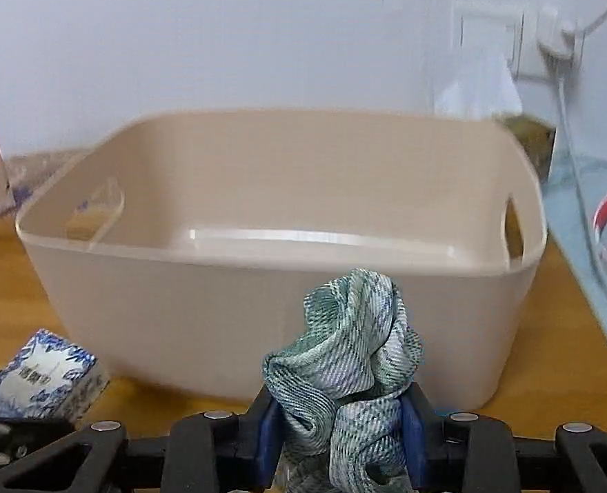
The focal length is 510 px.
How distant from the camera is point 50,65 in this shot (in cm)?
66.4

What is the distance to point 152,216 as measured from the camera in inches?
17.37

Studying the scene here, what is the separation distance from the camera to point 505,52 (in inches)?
23.39

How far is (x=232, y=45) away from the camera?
634 millimetres

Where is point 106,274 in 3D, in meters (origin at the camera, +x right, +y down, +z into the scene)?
(-0.101, 0.013, 0.250)

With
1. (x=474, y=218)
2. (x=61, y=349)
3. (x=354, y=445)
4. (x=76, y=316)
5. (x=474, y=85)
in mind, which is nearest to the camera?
(x=354, y=445)

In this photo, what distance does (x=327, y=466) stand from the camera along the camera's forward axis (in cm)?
12.2

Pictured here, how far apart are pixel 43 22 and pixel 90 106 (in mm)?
152

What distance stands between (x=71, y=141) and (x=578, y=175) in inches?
28.48

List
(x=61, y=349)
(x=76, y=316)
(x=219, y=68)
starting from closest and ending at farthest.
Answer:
(x=61, y=349)
(x=76, y=316)
(x=219, y=68)

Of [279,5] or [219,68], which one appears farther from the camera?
[219,68]

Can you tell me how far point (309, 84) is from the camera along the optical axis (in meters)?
0.654

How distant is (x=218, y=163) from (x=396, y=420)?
0.347 meters

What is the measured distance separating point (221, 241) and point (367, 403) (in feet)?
1.160

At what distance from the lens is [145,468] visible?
8.4cm

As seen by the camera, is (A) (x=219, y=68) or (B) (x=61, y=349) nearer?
(B) (x=61, y=349)

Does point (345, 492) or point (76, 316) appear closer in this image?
point (345, 492)

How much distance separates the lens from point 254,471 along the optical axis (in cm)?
9.3

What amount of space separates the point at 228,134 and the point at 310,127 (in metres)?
0.070

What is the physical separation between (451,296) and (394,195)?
20.8 cm

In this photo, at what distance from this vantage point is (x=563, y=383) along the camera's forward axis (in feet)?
0.989

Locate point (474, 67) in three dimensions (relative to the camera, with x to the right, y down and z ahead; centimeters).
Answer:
(18.9, -20.4, 53.5)

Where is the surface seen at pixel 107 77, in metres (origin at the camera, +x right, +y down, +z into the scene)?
(-0.281, -0.242, 0.672)
